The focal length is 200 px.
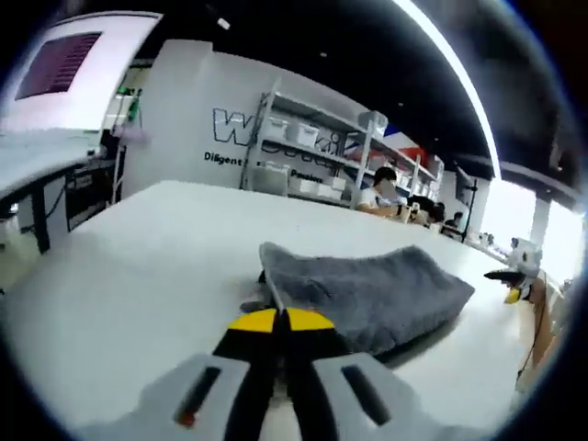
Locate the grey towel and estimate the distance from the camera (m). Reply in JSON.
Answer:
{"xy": [367, 289], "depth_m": 0.200}

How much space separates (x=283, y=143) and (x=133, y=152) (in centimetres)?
189.6

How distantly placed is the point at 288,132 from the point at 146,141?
1827 mm

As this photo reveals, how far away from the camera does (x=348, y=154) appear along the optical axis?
309.9 cm

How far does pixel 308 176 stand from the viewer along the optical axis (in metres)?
2.974

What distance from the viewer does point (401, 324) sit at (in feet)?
0.475

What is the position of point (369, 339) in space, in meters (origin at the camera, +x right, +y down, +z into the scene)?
(0.068, 0.100, 0.130)

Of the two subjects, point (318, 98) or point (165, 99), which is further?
point (318, 98)

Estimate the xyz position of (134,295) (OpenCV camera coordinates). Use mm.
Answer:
(-152, 73, 134)

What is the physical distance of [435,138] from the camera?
3.333 m

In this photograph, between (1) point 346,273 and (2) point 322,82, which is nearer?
(1) point 346,273

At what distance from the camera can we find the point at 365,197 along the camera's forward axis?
65.67 inches

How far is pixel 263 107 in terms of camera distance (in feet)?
7.601

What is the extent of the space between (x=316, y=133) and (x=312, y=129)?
2.94 inches

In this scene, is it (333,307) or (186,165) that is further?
(186,165)

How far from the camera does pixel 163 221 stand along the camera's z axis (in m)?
0.328

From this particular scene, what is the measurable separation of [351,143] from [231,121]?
6.684 ft

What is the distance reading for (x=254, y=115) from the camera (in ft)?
7.790

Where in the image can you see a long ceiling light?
[457, 66]
